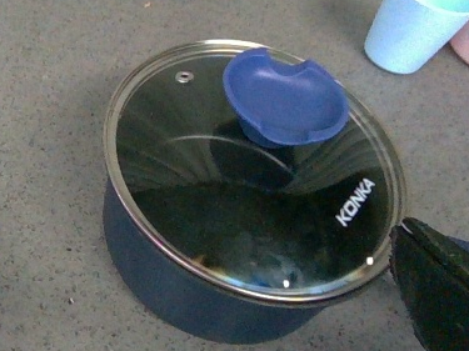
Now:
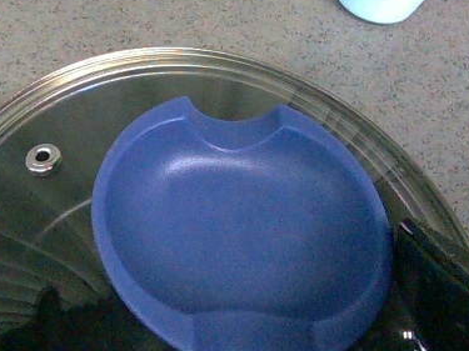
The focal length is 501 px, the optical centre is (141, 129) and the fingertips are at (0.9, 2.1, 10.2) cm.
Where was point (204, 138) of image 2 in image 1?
[272, 68]
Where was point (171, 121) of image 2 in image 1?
[257, 56]
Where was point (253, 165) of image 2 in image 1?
[292, 81]
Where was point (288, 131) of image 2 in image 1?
[305, 72]
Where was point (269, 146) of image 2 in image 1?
[300, 76]
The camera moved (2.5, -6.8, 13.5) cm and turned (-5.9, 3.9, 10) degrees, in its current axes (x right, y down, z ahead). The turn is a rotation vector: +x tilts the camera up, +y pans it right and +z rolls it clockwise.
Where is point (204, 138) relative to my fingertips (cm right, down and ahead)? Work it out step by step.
Same point in image 1: (272, 68)
Lens distortion: small
With the camera's turn undone = (272, 68) rotated by (5.9, -3.9, -10) degrees = (221, -3)
Shift in y = -3 − 138 = -141 px
Pixels from centre = -3 − 129 = -132 px
Depth = (focal length × move down − pixels from centre × move ahead) / shift = (501 × (-6.8) − (-132) × 13.5) / (-141) = (-3406.8 − (-1782)) / (-141) = -1624.8 / (-141) = 11.5 cm
Right of the camera = (x − centre x) × depth / focal length = (204 − 141) × 11.5 / 501 = 1.4 cm
Down from the camera = (y − centre y) × depth / focal length = (138 − 129) × 11.5 / 501 = 0.2 cm
From the fingertips = (right, down, depth) − fingertips = (1.4, 0.2, 11.5) − (0.9, 2.1, 10.2) = (0.5, -1.9, 1.3) cm
Between the fingers? no
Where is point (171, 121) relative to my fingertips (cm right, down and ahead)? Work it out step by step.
Same point in image 1: (257, 56)
Lens distortion: small
With the camera's turn undone = (257, 56) rotated by (5.9, -3.9, -10) degrees = (205, -13)
Shift in y = -13 − 121 = -134 px
Pixels from centre = -13 − 129 = -142 px
Depth = (focal length × move down − pixels from centre × move ahead) / shift = (501 × (-6.8) − (-142) × 13.5) / (-134) = (-3406.8 − (-1917)) / (-134) = -1489.8 / (-134) = 11.1 cm
Right of the camera = (x − centre x) × depth / focal length = (171 − 141) × 11.1 / 501 = 0.7 cm
Down from the camera = (y − centre y) × depth / focal length = (121 − 129) × 11.1 / 501 = -0.2 cm
From the fingertips = (right, down, depth) − fingertips = (0.7, -0.2, 11.1) − (0.9, 2.1, 10.2) = (-0.2, -2.3, 0.9) cm
Between the fingers? no
